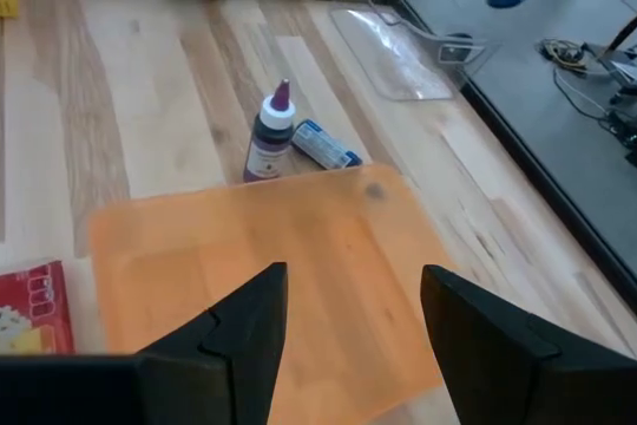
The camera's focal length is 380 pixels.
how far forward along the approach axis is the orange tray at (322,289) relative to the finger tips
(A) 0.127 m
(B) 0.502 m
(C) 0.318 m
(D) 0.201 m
D
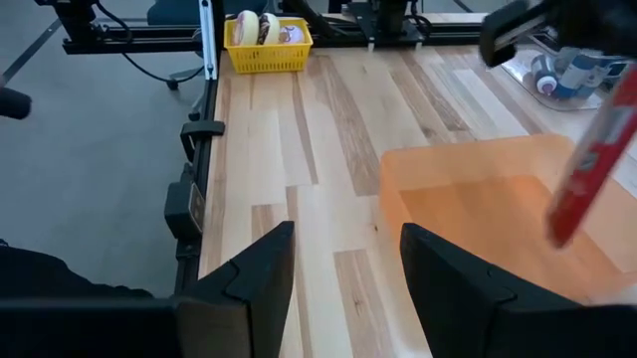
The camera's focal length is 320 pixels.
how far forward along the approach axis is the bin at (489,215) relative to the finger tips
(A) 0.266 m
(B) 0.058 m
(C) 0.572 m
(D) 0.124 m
A
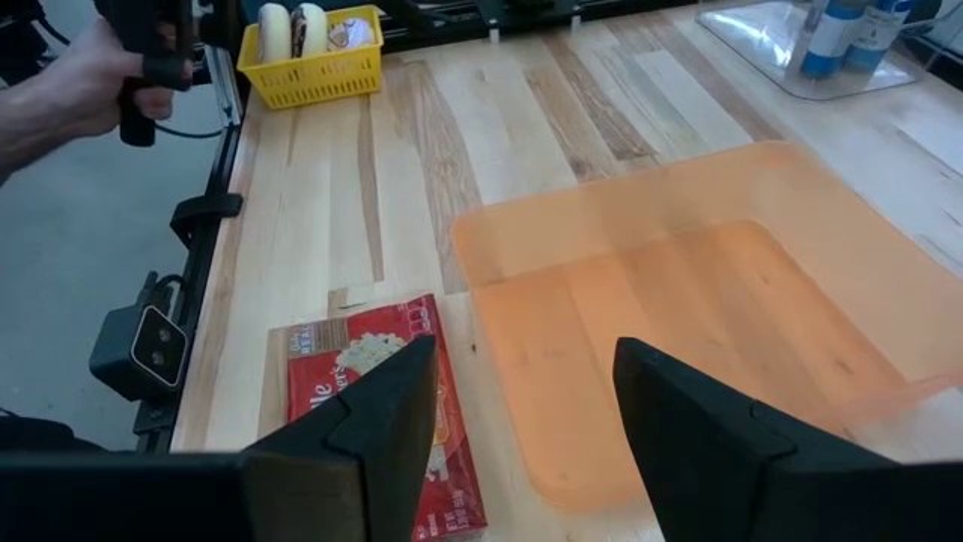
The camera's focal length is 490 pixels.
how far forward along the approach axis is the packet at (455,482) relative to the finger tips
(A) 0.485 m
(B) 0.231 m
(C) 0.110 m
C
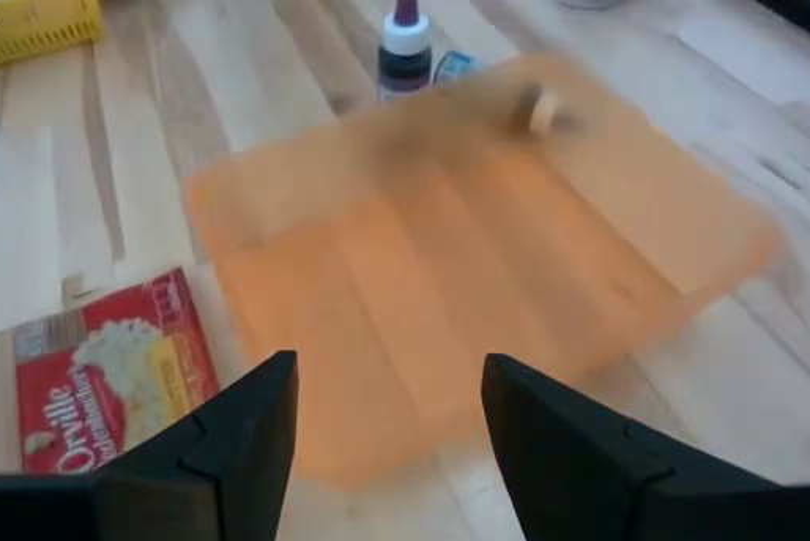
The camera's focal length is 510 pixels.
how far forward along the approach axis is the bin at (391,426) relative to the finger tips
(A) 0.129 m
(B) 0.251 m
A
